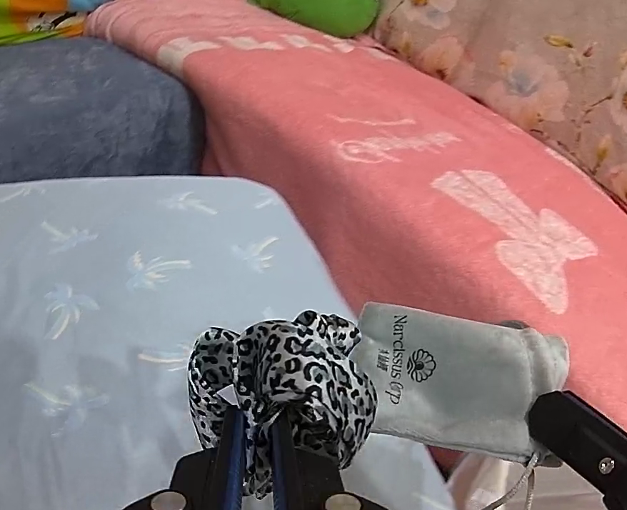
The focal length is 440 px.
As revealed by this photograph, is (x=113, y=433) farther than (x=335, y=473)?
Yes

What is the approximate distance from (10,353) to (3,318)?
32mm

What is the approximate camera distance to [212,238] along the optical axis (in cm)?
38.5

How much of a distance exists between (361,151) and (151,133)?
34.1 cm

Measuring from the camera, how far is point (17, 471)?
183 mm

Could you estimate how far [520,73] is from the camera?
0.899m

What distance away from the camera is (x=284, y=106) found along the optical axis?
563 millimetres

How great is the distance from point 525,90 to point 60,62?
38.96 inches

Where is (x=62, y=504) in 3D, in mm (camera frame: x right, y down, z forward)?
(-134, 133, 181)

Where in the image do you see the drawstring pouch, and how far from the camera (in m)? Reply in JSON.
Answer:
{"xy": [459, 383], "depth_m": 0.162}

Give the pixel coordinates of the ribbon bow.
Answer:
[284,383]

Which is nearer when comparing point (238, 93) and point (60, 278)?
point (60, 278)

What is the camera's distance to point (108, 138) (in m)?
0.586

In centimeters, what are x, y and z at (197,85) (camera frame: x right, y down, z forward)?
(-17.5, -27.2, 64.2)

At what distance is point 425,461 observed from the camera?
0.280 meters

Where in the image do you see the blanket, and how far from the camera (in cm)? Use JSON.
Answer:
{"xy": [502, 212], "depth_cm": 52.9}

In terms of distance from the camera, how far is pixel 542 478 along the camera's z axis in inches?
15.41

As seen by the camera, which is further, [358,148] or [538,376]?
[358,148]

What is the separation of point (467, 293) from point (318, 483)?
14.80 inches

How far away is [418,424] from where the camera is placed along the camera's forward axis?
15.7cm
